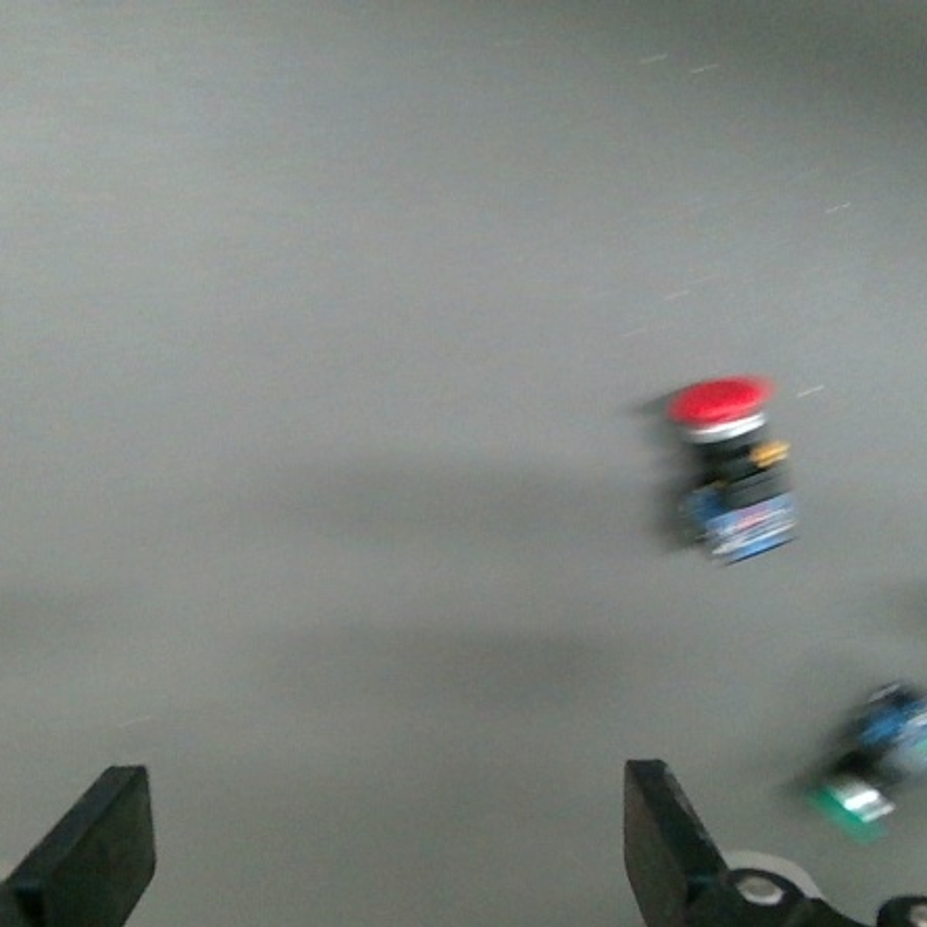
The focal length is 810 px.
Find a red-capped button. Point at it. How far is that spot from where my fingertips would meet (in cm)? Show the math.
Where the fingertips would meet: at (392, 816), depth ~ 16.4 cm
Red-capped button: at (717, 401), depth ~ 35.3 cm
Ahead = object depth - fingertip depth = 35.3 - 16.4 = 18.9 cm
Right of the fingertips ~ 13.0 cm
Down from the fingertips ~ -11.0 cm
Distance = sqrt(ahead**2 + right**2 + down**2) = sqrt(18.9**2 + 13.0**2 + (-11.0)**2) = 25.4 cm
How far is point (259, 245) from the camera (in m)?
0.323
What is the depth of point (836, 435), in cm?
38.9
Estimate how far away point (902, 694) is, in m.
0.429
